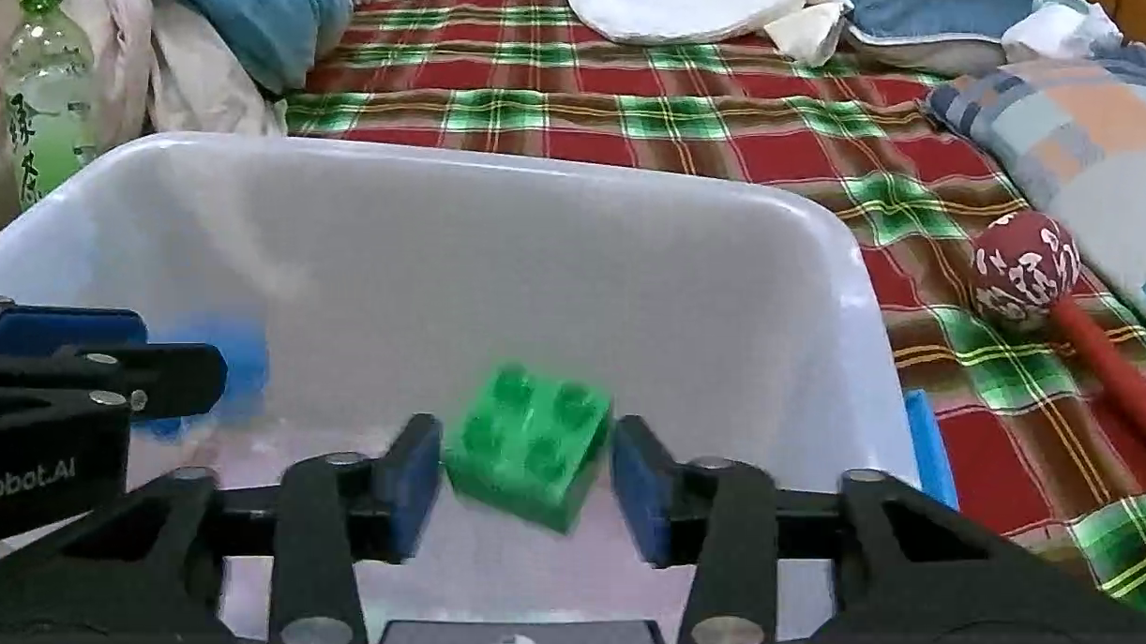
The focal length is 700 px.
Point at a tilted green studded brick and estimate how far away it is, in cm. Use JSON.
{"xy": [532, 455], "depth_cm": 12.8}
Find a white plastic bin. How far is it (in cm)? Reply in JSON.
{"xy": [443, 164], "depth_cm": 22.5}
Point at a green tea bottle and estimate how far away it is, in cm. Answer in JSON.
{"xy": [48, 87], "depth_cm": 32.6}
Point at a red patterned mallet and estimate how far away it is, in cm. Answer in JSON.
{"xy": [1024, 275], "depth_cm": 32.9}
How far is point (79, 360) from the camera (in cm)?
12.0
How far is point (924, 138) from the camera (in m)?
0.562
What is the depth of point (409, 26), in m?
0.833
